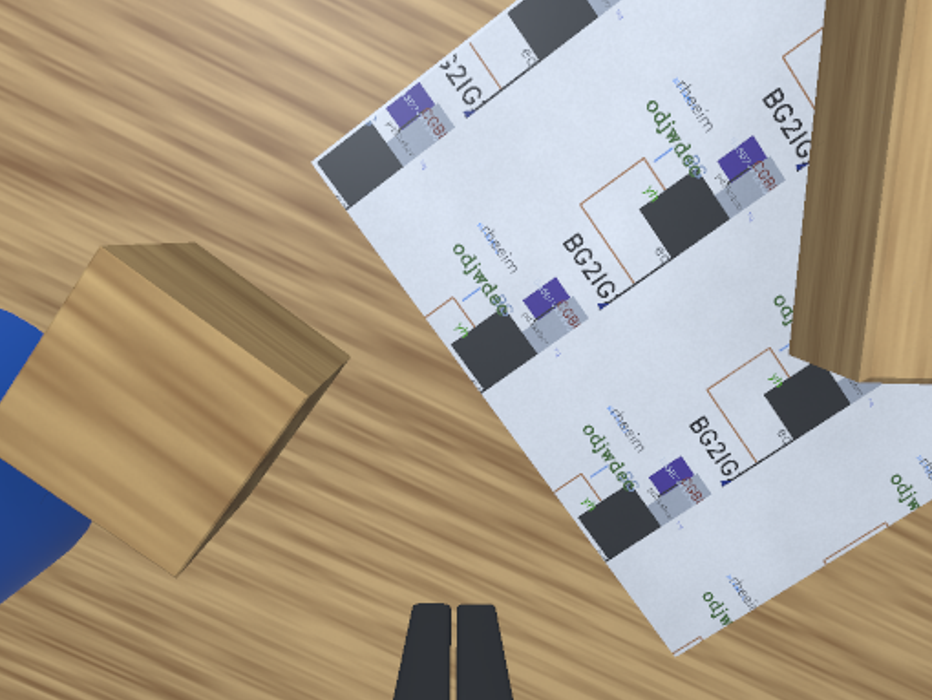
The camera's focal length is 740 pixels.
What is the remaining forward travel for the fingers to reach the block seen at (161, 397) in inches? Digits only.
1.6

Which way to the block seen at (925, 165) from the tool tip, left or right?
right

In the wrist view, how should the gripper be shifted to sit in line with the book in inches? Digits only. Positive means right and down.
(1.8, -1.8)

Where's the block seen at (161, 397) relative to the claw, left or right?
left

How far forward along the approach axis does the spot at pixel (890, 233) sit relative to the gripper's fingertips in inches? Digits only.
1.5

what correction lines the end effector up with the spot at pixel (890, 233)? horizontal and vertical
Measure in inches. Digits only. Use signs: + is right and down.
(3.1, -2.5)

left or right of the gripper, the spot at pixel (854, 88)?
right

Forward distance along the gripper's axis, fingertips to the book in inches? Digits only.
2.8

